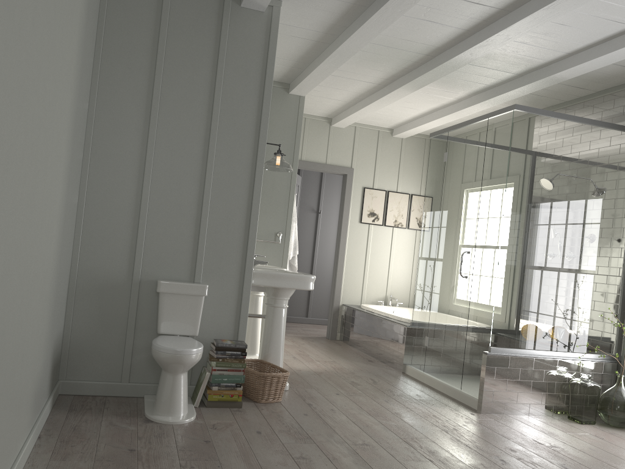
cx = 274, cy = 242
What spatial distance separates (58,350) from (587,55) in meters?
4.21

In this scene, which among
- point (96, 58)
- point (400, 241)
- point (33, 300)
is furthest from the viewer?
point (400, 241)

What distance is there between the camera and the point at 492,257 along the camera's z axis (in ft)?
13.7

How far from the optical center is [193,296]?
138 inches

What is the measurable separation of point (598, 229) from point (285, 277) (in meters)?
2.58

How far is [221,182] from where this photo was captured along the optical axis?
3.67m

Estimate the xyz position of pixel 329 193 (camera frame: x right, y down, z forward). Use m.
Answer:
(0.83, -0.75, 8.20)

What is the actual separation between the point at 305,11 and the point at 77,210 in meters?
2.12

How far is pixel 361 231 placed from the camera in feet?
22.7

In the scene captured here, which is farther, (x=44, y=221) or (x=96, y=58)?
(x=96, y=58)

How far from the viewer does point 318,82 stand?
5.14 metres

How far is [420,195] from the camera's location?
23.3 feet

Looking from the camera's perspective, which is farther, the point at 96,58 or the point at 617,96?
the point at 617,96

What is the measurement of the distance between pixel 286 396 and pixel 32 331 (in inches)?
84.9

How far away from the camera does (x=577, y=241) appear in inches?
169

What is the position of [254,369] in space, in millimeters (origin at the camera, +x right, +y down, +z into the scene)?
(-152, 962, 4093)

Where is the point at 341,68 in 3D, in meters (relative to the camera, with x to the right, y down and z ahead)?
(0.62, -1.61, 4.96)

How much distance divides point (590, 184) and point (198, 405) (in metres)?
3.48

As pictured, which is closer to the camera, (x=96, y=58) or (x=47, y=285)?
(x=47, y=285)

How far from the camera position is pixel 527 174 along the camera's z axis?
417 centimetres

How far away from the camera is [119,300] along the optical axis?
3.51 m

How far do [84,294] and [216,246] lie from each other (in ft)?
2.96

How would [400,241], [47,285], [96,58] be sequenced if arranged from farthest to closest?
[400,241] → [96,58] → [47,285]
